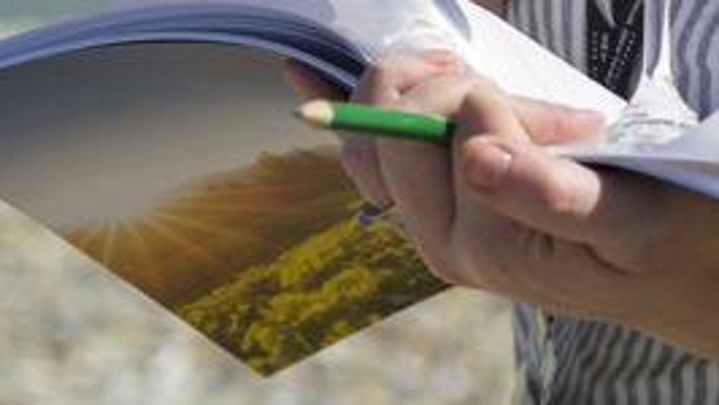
Q1. Looking at this photo, what's the depth of the surface at 331,58?
1) 1.2m 2) 1.9m
A1. 1

Q2. The green pencil — depth?
1) 3.5m 2) 1.1m 3) 0.6m 4) 2.0m
A2. 2

Q3. Please tell me the depth of the surface at 687,241 as seen from the camera.
1) 0.2m 2) 1.1m 3) 0.5m 4) 2.4m
A3. 2

Q4. Need depth of the surface at 312,252 from the camera.
1) 2.3m 2) 0.4m 3) 0.7m 4) 1.3m
A4. 4

Q5. the camera and the surface at 214,228 more than 3m apart?
1) Yes 2) No
A5. 2

Q6. The green pencil at 377,120 from the surface at 312,252, distance? A rough figure will do.
A6. 0.2m

